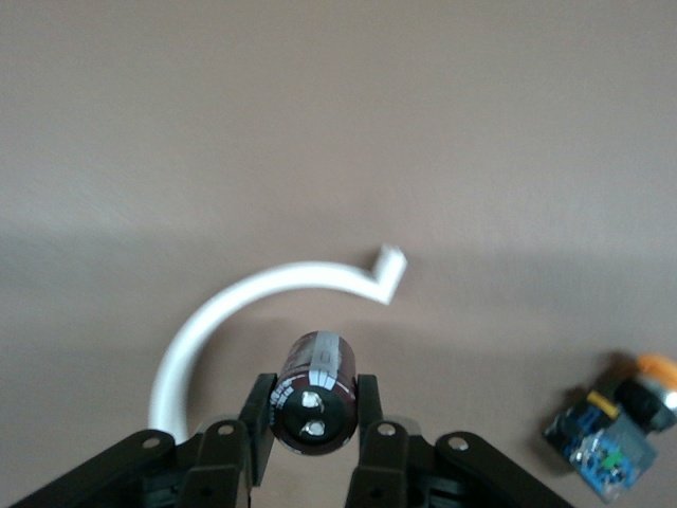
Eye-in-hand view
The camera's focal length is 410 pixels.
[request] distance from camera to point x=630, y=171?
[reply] 0.239 m.
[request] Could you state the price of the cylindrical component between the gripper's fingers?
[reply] The photo cannot show its price.
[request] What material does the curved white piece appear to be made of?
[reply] It appears to be made of plastic.
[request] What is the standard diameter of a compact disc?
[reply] 120 millimetres.
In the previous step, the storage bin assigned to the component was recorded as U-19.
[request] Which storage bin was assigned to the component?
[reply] Bin U-19.
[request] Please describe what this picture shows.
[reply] A black two-fingered gripper holds a dark cylindrical capacitor above a plain greyish-brown surface, with a curved white piece behind it and a small blue electronic assembly with an orange part to the right.
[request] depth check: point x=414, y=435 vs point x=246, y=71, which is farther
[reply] Point x=246, y=71.
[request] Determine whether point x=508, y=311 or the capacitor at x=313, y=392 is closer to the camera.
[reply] The capacitor at x=313, y=392.
